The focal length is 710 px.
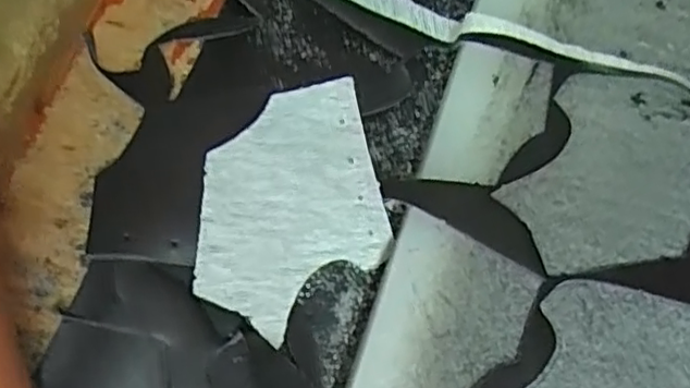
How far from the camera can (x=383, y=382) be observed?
0.327 metres

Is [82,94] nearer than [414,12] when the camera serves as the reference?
Yes

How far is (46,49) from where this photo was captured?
35.1cm

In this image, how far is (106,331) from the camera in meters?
0.339

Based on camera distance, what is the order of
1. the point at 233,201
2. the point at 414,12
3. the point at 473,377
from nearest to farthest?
the point at 473,377 → the point at 233,201 → the point at 414,12

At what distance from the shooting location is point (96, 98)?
1.233ft

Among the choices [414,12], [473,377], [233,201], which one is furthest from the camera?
[414,12]

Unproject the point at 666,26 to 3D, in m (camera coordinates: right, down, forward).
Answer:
(0.187, -0.097, 0.413)

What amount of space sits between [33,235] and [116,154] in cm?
5.8

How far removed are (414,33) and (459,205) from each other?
0.124 meters

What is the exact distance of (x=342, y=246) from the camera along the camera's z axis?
0.379 m

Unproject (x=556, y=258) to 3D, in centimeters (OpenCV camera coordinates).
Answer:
(10.7, 3.3, 35.7)

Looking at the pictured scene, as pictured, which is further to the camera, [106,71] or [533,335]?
[106,71]

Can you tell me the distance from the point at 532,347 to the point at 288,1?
23.8 centimetres

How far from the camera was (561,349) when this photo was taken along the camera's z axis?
0.341 metres

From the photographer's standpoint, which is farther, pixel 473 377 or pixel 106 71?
pixel 106 71

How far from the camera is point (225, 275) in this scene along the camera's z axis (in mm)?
357

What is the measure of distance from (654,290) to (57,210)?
0.303 meters

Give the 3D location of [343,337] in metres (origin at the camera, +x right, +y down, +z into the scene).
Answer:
(-0.001, 0.074, 0.368)

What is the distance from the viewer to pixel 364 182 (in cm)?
37.0

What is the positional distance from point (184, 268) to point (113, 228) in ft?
0.131

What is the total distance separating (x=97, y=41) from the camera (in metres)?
0.391

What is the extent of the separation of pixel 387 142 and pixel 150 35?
0.147 meters
